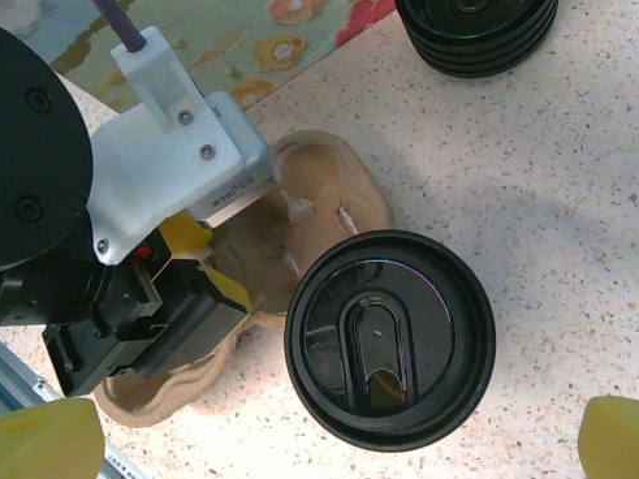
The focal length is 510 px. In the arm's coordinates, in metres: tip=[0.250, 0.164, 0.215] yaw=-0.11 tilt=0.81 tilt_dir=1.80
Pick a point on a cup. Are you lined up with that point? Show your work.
Cup: pixel (389, 339)
Where the gripper would land if lowered straight down: (432, 403)
Offset right in the picture: about -0.015 m
Offset up in the picture: about 0.024 m
Picture right, in the arm's axes = (cos(yaw), sin(yaw)) = (cos(-0.11), sin(-0.11)) = (0.994, -0.110)
Picture up, in the arm's axes = (-sin(yaw), cos(yaw)) = (0.110, 0.994)
Move = offset right * picture right + offset up * picture up = -0.015 * (0.994, -0.110) + 0.024 * (0.110, 0.994) = (-0.012, 0.026) m
Goal = tip + move = (0.250, 0.164) + (-0.012, 0.026) = (0.238, 0.190) m
Distance to move = sqrt((-0.012)^2 + 0.026^2) = 0.029 m
Lined up (within 0.02 m)? 0.029 >= 0.02, so no
